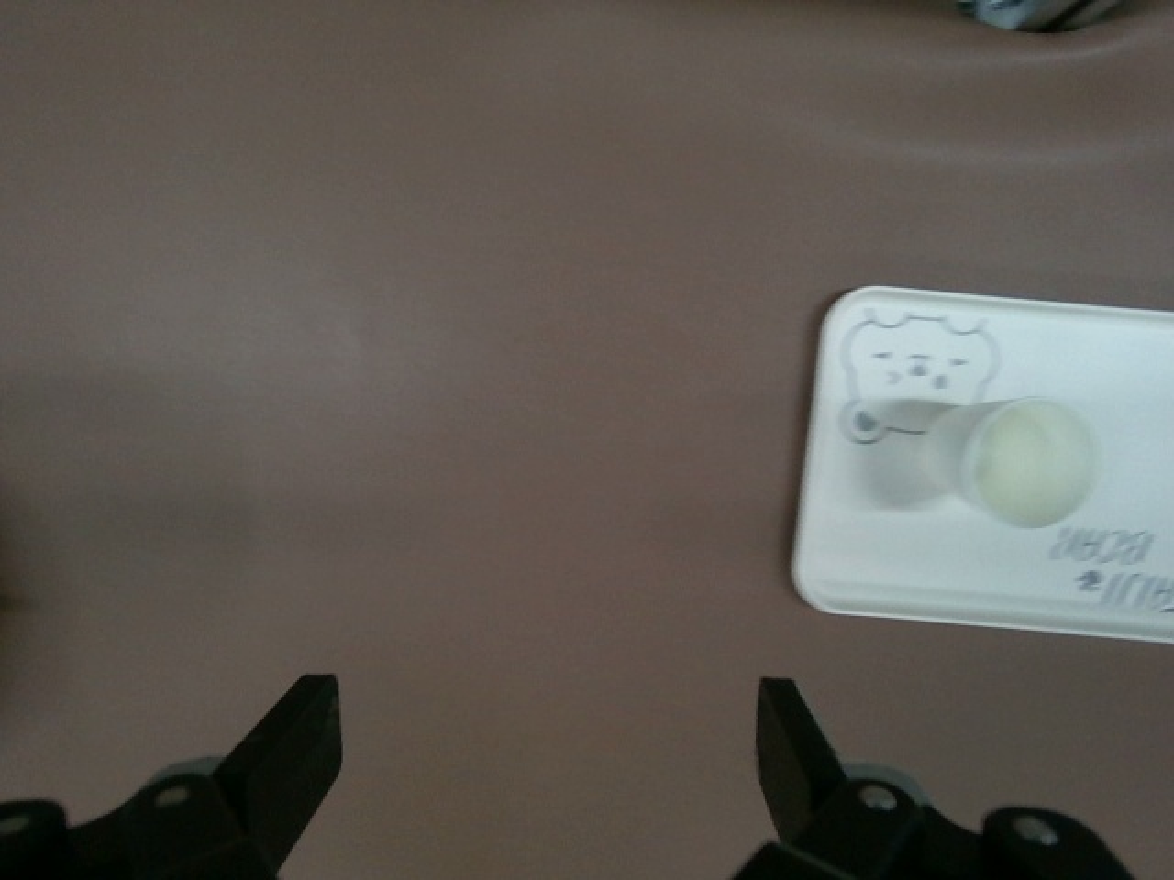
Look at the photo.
Is the white cup narrower than a width of 20 cm? (Y/N) Y
The spot occupied by the white cup at (1020, 459) is where the cream bear tray at (890, 545) needs to end up; what move in the camera's left/right, up/down and forward/back directions gets it there? Give it in cm. Count right and down and forward as positive. 6.9, -6.0, -3.5
